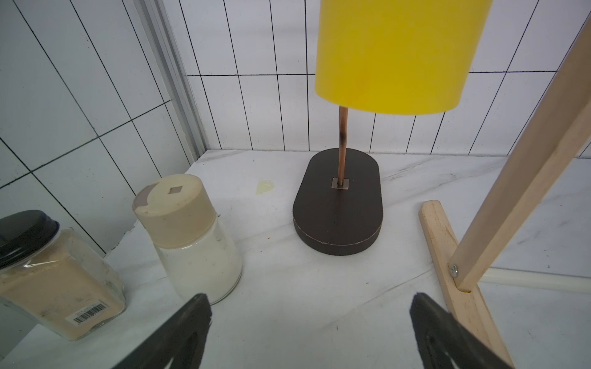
nearest to cam (the spot at pixel (x=90, y=281)|the spot at pixel (x=117, y=272)) = the spot at pixel (x=90, y=281)
lens-to-spot at pixel (x=361, y=304) distance = 19.0 cm
shallower of the spot at pixel (x=498, y=188) and the spot at pixel (x=102, y=305) = the spot at pixel (x=498, y=188)
direct distance the spot at pixel (x=117, y=272)–the spot at pixel (x=90, y=281) = 6.2 cm
